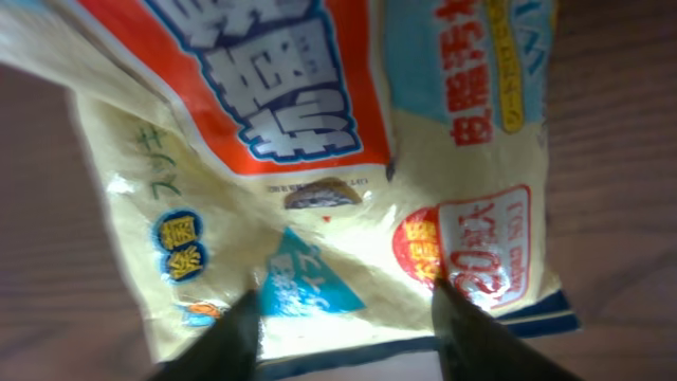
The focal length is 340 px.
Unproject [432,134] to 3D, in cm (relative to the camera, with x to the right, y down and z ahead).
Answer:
(2.2, -1.2, 7.8)

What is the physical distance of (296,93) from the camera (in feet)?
0.237

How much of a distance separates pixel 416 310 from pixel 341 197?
46 millimetres

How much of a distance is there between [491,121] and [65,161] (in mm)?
129

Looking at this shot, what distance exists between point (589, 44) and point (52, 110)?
15.1 centimetres

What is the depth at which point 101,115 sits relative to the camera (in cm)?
8.9

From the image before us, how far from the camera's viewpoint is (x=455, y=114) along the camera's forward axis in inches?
2.96

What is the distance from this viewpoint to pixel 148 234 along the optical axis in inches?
3.77

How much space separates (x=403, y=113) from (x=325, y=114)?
0.057 feet

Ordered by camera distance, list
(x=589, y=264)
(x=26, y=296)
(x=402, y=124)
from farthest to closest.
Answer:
(x=26, y=296), (x=589, y=264), (x=402, y=124)

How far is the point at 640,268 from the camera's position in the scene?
126 mm

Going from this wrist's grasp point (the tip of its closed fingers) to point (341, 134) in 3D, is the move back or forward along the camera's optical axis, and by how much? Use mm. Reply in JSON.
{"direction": "back", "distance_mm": 17}

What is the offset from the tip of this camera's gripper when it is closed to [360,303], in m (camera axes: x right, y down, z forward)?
(0.008, -0.001, 0.008)

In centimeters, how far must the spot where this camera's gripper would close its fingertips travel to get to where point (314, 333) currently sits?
2.0

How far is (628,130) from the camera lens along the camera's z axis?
0.097 metres

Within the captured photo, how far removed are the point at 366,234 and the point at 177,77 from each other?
5.9 centimetres

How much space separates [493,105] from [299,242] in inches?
2.37

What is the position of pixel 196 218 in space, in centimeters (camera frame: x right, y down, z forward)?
(-3.9, 0.8, 9.5)

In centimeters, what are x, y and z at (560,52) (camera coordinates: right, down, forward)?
(5.7, -3.5, 8.7)

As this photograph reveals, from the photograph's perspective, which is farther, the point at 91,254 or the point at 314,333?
the point at 91,254

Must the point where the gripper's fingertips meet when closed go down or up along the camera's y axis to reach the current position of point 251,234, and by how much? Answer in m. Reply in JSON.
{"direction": "up", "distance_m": 0.022}

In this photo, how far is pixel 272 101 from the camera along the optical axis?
0.073m

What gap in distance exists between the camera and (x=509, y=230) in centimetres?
8.8

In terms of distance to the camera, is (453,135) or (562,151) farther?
(562,151)

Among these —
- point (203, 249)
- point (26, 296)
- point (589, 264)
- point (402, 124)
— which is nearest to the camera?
point (402, 124)

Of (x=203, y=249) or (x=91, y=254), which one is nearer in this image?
(x=203, y=249)

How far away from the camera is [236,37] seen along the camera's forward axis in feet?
0.221
